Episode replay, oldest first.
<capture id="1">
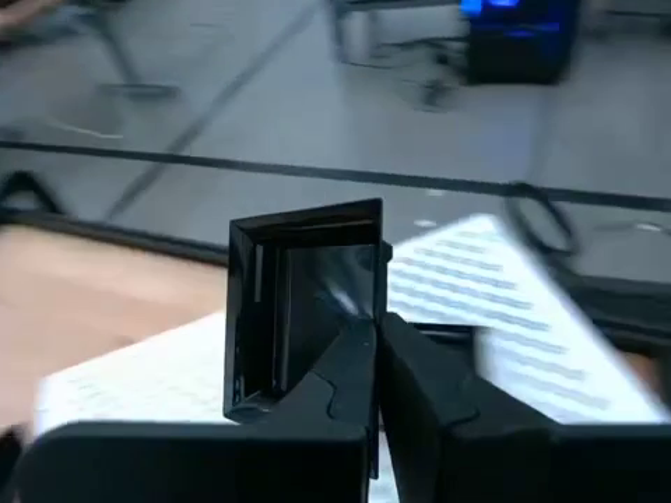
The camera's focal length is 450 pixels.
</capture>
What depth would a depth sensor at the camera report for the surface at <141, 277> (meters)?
0.54
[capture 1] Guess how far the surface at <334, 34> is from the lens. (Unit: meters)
2.77
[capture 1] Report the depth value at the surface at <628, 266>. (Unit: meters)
1.41
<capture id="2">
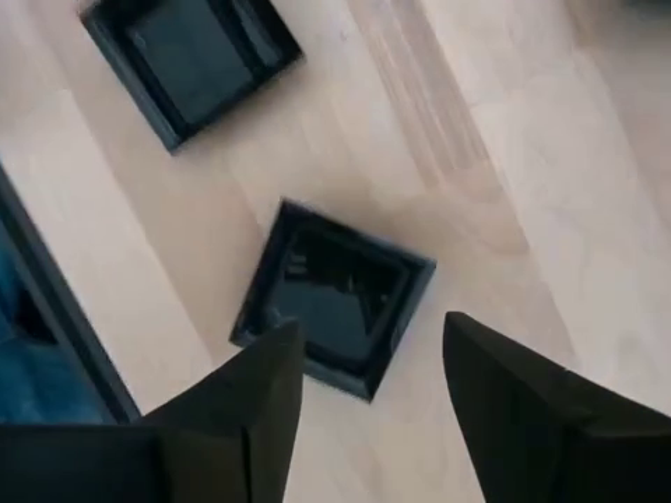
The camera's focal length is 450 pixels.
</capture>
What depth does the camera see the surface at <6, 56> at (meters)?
0.18
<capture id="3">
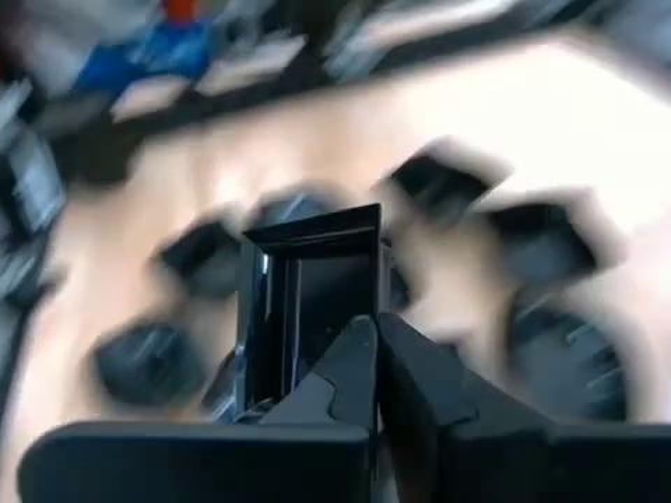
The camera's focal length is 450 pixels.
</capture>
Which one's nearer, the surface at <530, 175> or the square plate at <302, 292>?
square plate at <302, 292>
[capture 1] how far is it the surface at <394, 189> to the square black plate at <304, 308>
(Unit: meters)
1.78
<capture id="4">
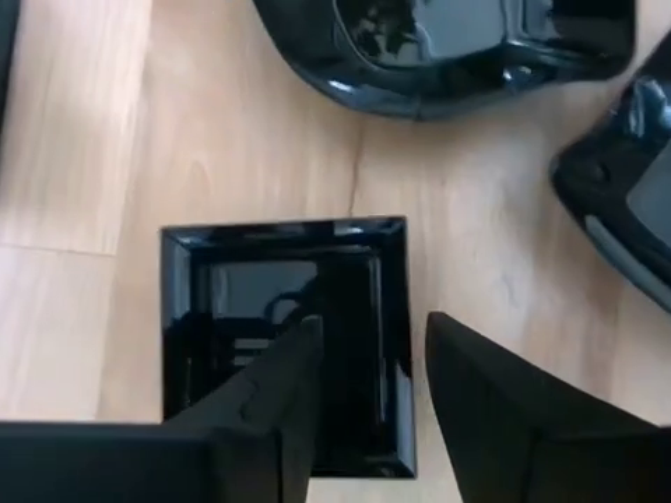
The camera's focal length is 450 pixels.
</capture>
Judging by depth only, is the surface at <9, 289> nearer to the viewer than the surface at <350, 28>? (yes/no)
No.
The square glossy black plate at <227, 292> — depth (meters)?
0.12
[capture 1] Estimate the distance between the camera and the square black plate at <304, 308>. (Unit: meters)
0.13
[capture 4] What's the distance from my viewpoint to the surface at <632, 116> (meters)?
0.10
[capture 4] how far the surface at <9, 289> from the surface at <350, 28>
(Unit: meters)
0.13
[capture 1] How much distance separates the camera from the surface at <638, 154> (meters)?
1.74
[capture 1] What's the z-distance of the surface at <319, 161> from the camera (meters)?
2.12
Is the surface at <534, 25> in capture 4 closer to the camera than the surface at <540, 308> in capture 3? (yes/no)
Yes.
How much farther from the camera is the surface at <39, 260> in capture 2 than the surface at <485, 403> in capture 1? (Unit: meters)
0.13
